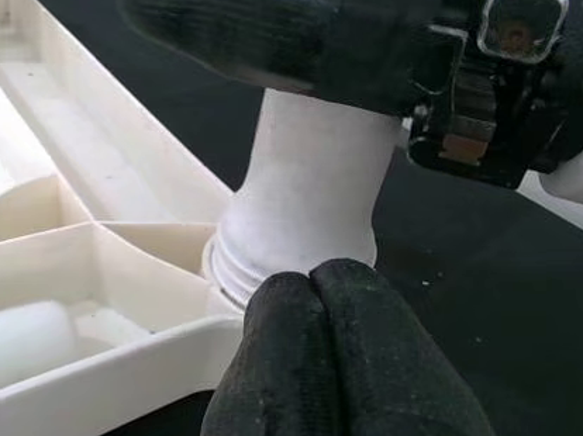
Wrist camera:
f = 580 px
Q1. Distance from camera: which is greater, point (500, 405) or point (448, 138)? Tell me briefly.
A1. As for point (500, 405) and point (448, 138), the farther away is point (500, 405).

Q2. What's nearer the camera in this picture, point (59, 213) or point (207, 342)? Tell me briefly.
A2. In the comparison between point (59, 213) and point (207, 342), the closer to the camera is point (207, 342).

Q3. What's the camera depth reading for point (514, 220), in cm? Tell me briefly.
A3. Looking through the camera, point (514, 220) is about 36 centimeters away.

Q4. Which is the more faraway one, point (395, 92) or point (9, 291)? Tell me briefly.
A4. Of the pair point (395, 92) and point (9, 291), the one farther out is point (9, 291).

